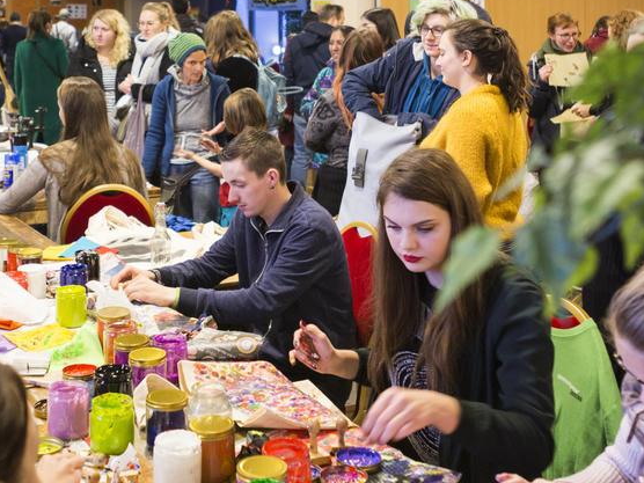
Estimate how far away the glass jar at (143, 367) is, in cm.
227.9
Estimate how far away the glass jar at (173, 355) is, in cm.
239.1
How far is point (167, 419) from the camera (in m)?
1.938
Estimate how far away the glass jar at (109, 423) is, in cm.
195.2
